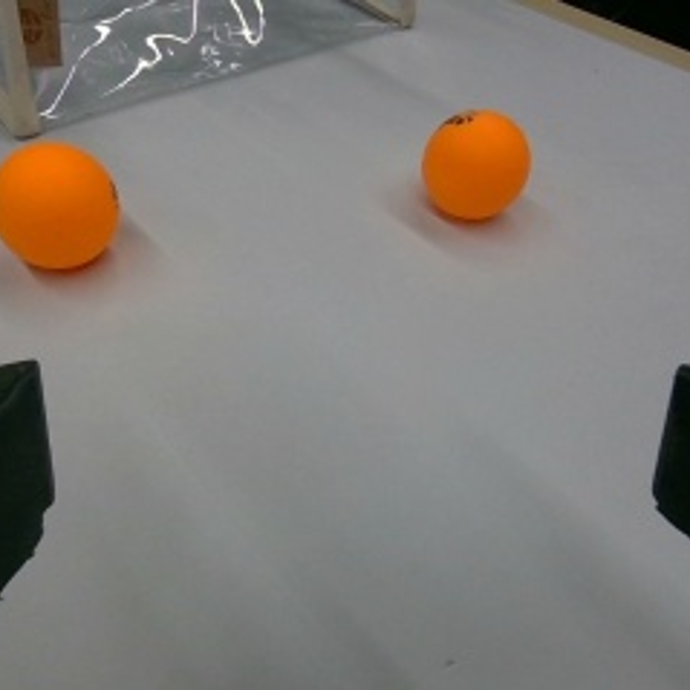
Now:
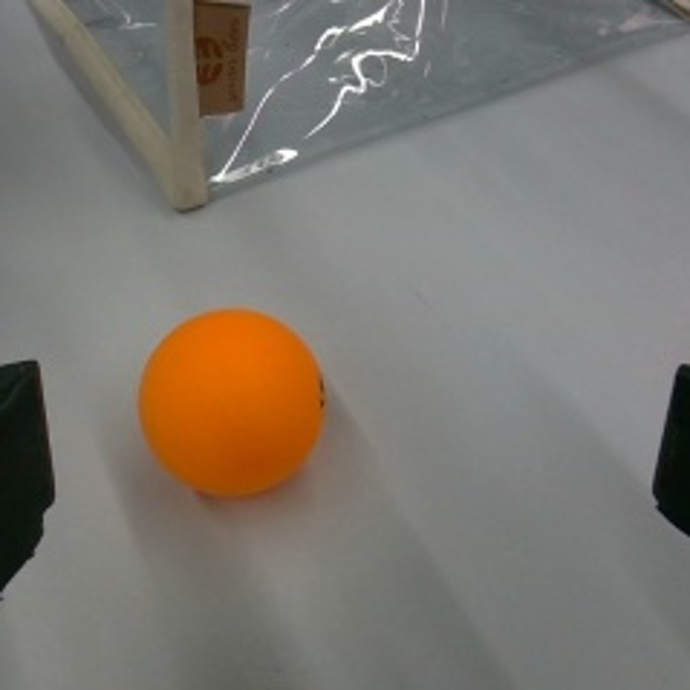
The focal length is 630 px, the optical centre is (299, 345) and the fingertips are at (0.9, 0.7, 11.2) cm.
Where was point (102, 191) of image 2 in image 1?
out of view
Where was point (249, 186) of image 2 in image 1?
[72, 122]
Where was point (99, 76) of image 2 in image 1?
out of view
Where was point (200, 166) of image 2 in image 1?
[32, 102]
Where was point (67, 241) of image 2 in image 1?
out of view
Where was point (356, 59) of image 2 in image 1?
[148, 38]
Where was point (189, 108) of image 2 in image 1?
[19, 59]
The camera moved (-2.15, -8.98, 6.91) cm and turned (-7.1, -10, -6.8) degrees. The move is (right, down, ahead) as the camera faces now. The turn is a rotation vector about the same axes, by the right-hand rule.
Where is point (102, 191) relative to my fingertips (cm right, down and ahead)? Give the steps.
In image 1: out of view, so can't triangulate
Estimated depth ≈ 20.6 cm
Right of the camera = (x - centre x) · depth / focal length = (102 - 299) · 20.6 / 630 = -6.4 cm
Down from the camera = (y - centre y) · depth / focal length = (191 - 345) · 20.6 / 630 = -5.0 cm
From the fingertips = (right, down, depth) - fingertips = (-6.4, -5.0, 20.6) - (0.9, 0.7, 11.2) = (-7.3, -5.7, 9.4) cm
Between the fingers? no
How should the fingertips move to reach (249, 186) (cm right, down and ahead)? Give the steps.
In image 1: (72, 122)
Lens distortion: small
With the camera's turn undone = (72, 122) rotated by (7.1, 10, 6.8) degrees = (213, 22)
Disparity in y = 22 - 186 = -164 px
Pixels from centre = 22 - 345 = -323 px
Depth = (focal length · move down - pixels from centre · move ahead) / disparity = (630 · (-8.98) - (-323) · 6.91) / (-164) = (-5657.4 - (-2231.93)) / (-164) = -3425.47 / (-164) = 20.9 cm
Right of the camera = (x - centre x) · depth / focal length = (249 - 299) · 20.9 / 630 = -1.7 cm
Down from the camera = (y - centre y) · depth / focal length = (186 - 345) · 20.9 / 630 = -5.3 cm
From the fingertips = (right, down, depth) - fingertips = (-1.7, -5.3, 20.9) - (0.9, 0.7, 11.2) = (-2.6, -6.0, 9.7) cm
Between the fingers? no
